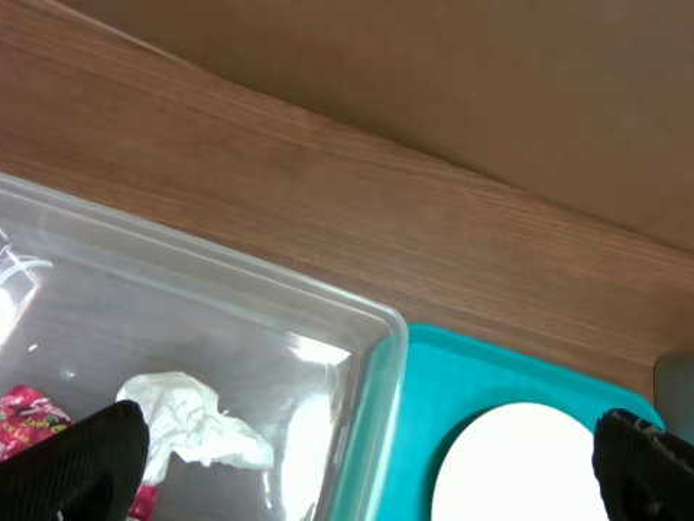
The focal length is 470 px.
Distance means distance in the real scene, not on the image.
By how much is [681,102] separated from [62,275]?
20.34 inches

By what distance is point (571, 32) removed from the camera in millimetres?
343

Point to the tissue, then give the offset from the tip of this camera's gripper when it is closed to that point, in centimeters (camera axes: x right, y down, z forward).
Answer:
(191, 420), offset (-10.9, 7.4, 22.7)

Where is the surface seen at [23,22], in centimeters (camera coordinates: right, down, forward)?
(-30.9, -22.8, 46.5)

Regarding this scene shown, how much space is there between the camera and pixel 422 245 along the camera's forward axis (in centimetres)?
47.0

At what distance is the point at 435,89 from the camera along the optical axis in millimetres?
430

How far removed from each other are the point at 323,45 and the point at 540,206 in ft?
0.962

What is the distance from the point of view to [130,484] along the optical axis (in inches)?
3.65

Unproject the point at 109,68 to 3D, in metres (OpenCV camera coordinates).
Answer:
(-0.230, -0.186, 0.467)

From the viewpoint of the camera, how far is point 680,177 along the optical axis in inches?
17.40

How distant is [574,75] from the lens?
37.5 cm

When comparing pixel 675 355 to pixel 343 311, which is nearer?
pixel 343 311

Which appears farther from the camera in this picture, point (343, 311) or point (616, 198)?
point (616, 198)

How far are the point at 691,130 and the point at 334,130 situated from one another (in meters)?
0.332

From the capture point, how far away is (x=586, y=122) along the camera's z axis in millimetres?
415

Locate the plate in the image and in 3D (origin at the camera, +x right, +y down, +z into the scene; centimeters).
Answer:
(516, 463), at (15.0, 17.9, 40.4)

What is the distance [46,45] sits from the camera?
0.462 meters

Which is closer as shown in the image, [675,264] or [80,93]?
[80,93]

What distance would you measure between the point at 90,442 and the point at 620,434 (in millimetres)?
93
